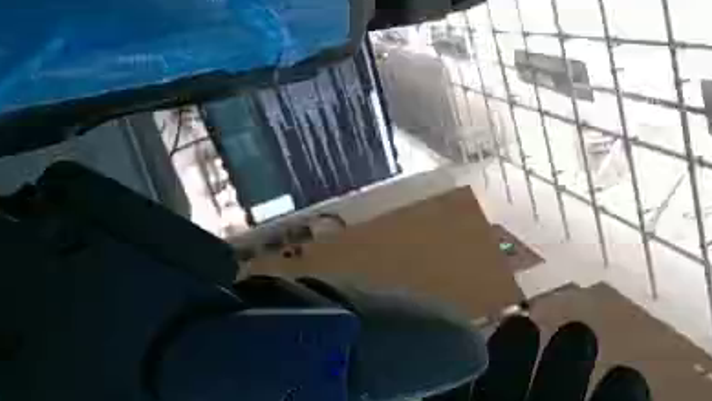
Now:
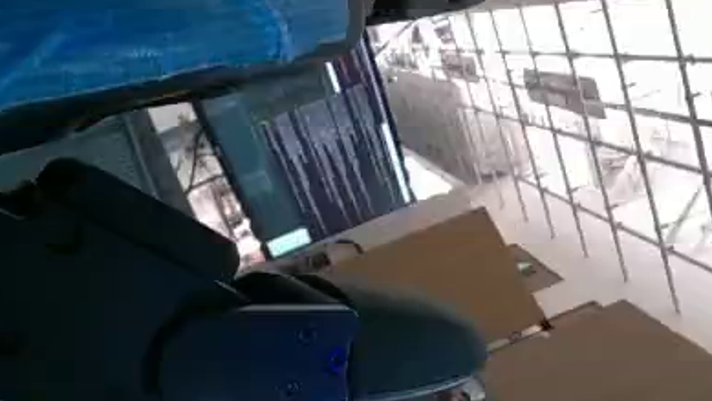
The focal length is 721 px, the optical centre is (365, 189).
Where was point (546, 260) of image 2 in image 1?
[528, 241]
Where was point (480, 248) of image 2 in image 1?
[464, 227]
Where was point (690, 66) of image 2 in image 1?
[681, 52]
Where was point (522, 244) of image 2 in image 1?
[505, 224]
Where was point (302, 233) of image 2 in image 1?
[285, 200]
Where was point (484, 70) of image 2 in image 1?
[474, 49]
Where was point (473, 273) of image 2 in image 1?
[455, 251]
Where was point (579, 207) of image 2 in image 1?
[563, 190]
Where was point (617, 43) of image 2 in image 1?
[609, 26]
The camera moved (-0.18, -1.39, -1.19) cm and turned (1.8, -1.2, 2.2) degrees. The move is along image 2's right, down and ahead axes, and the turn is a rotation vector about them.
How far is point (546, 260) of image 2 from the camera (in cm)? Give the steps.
Same point in image 1: (528, 241)
Lens distortion: small
With the camera's turn undone = (528, 241) rotated by (-1.8, 1.2, -2.2) degrees = (547, 257)
Disparity in y = 257 − 260 = -3 px, too small to triangulate
Depth by eye ≈ 461.8 cm
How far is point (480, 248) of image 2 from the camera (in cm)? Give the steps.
Same point in image 1: (464, 227)
Lens distortion: small
With the camera's turn undone = (464, 227) rotated by (-1.8, 1.2, -2.2) degrees = (481, 246)
Disparity in y = 246 − 248 = -2 px, too small to triangulate
Depth by eye ≈ 393.9 cm
